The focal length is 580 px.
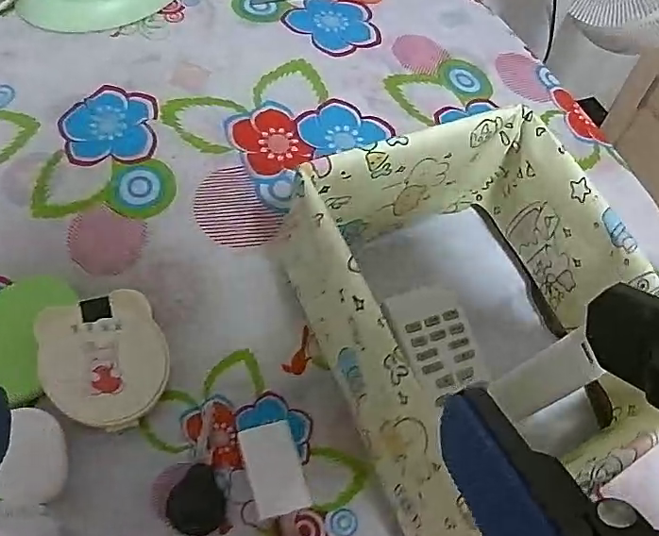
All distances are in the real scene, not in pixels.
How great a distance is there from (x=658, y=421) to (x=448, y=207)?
190mm

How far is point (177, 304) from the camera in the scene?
0.339 metres

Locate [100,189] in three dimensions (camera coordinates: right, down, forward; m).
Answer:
(-0.155, -0.053, 0.370)

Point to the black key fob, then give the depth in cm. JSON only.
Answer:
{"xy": [197, 501], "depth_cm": 28.2}

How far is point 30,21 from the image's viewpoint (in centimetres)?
44.5

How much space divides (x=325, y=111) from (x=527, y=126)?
0.166m

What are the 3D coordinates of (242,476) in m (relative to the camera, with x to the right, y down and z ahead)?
(-0.044, 0.113, 0.298)

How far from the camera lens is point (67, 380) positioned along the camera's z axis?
11.39 inches

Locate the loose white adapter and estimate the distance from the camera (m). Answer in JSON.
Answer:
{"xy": [273, 463], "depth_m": 0.269}

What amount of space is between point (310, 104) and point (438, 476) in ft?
1.001

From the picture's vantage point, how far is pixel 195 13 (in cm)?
47.4

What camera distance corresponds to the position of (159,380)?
306 millimetres

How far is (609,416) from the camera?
31.8cm

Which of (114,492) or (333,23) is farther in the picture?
(333,23)

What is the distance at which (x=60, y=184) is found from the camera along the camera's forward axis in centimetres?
36.7

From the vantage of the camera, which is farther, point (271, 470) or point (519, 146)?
point (519, 146)

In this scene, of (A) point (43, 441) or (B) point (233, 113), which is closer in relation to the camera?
(A) point (43, 441)

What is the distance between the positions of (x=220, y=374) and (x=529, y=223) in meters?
0.205

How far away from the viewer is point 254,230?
37.2 cm
